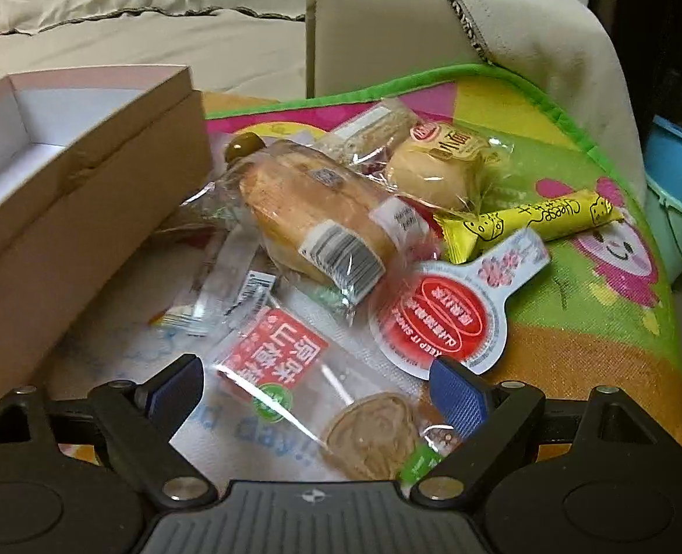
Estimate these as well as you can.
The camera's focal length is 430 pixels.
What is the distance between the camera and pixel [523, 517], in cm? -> 5.0 cm
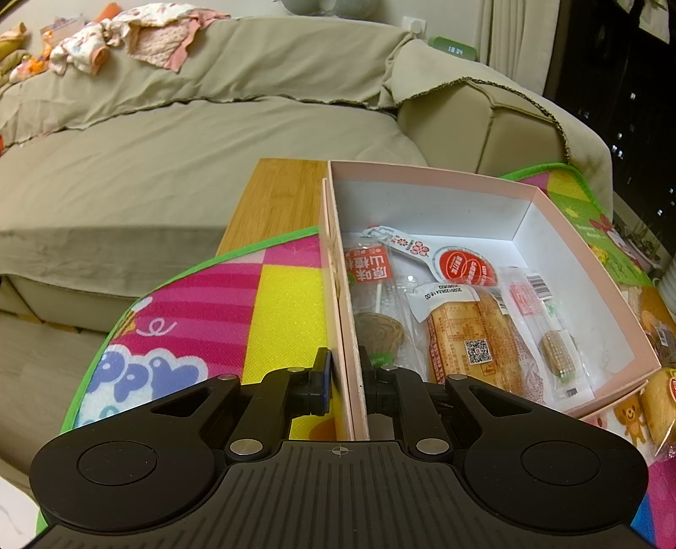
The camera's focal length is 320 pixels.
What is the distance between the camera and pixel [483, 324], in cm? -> 16.4 cm
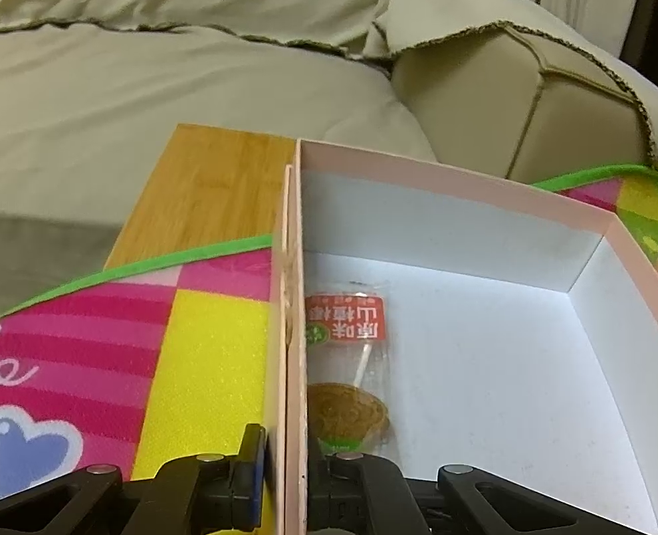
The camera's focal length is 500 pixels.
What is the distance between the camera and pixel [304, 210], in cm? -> 24.5 cm
